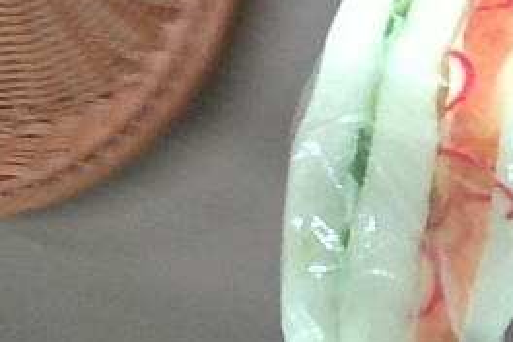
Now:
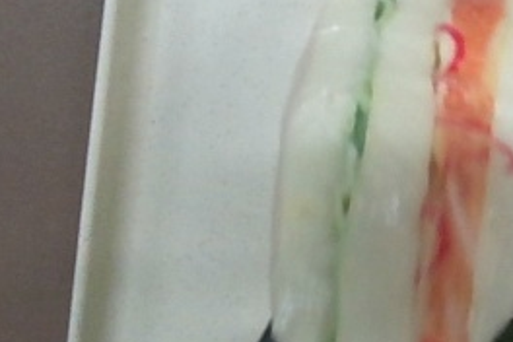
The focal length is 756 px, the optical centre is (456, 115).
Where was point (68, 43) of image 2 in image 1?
out of view
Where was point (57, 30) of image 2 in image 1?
out of view
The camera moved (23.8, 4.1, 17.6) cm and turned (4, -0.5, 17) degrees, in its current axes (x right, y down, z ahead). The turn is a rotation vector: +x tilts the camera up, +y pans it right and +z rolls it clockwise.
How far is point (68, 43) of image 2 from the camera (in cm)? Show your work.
Match in image 1: out of view, so can't triangulate
Depth by eye ≈ 21.1 cm
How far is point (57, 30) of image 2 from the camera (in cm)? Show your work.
Match in image 1: out of view, so can't triangulate
Depth by eye ≈ 21.1 cm
